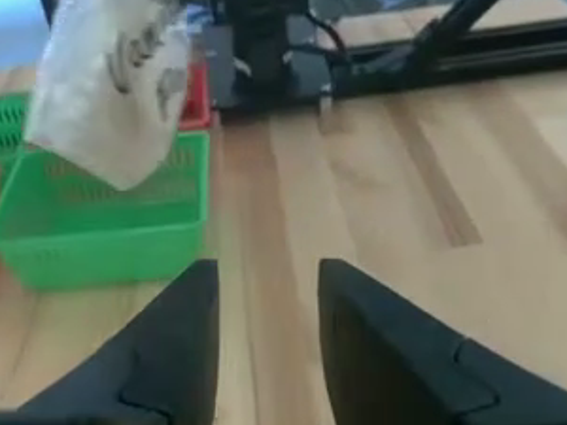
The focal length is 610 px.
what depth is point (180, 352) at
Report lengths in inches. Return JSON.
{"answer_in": 2.8}
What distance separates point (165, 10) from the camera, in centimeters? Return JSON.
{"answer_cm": 19.9}
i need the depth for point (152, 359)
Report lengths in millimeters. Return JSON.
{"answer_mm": 68}
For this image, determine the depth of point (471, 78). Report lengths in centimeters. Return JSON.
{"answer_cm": 59.7}
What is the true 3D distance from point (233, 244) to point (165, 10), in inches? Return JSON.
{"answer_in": 10.6}
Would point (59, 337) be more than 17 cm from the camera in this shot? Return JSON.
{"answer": true}
